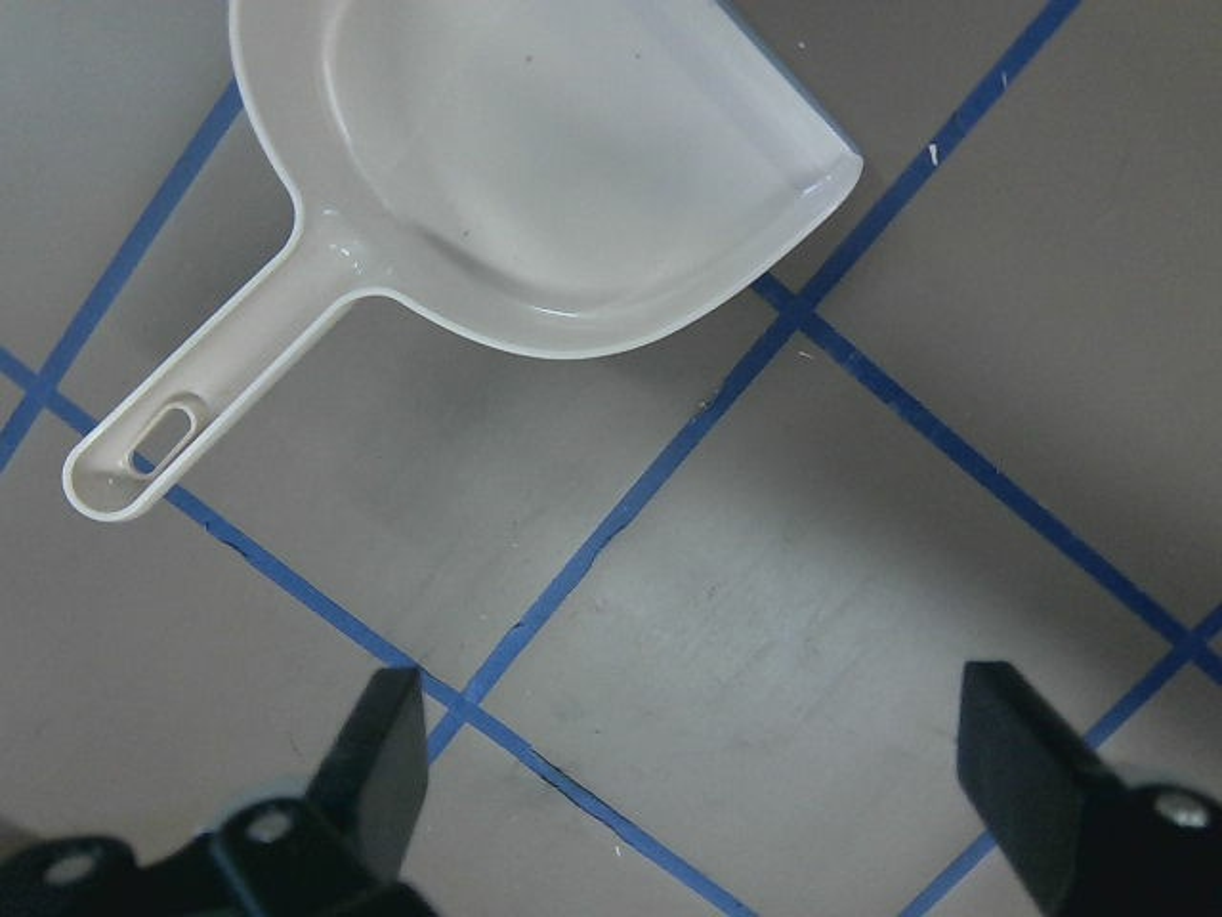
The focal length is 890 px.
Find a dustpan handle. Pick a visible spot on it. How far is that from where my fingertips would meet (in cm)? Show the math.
Where the fingertips would meet: pixel (691, 674), depth ≈ 15.9 cm
Dustpan handle: pixel (260, 333), depth ≈ 32.0 cm
Forward = object depth − fingertip depth = 32.0 − 15.9 = 16.1 cm
Right of the fingertips ≈ -14.3 cm
Down from the fingertips ≈ -8.3 cm
Distance = √(forward² + right² + down²) = √(16.1² + (-14.3)² + (-8.3)²) = 23.1 cm
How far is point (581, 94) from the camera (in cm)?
35.7
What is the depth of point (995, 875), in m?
0.427
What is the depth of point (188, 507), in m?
0.404
